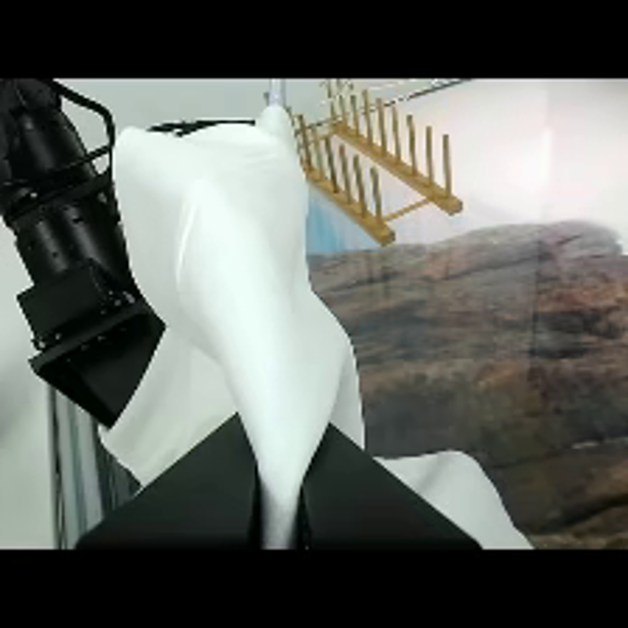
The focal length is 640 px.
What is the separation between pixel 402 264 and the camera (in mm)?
827

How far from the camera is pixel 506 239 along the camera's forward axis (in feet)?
2.697

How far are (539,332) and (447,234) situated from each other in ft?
0.726

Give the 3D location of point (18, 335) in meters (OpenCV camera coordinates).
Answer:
(-0.337, -0.017, 0.850)

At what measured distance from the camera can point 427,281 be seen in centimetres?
79.1

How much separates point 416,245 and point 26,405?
527mm

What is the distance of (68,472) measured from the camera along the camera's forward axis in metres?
0.658

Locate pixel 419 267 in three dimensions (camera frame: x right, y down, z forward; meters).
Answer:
(0.185, -0.102, 0.815)

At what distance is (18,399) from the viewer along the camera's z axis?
2.474ft

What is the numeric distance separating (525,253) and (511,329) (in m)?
0.142

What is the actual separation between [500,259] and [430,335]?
0.527 ft

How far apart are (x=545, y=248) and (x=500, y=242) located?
54 mm

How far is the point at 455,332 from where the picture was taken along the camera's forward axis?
71.5 cm

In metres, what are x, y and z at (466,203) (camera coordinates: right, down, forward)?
(0.272, -0.203, 0.900)

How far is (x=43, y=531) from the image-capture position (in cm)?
60.5

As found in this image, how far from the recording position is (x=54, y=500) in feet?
2.071

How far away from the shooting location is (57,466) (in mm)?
667
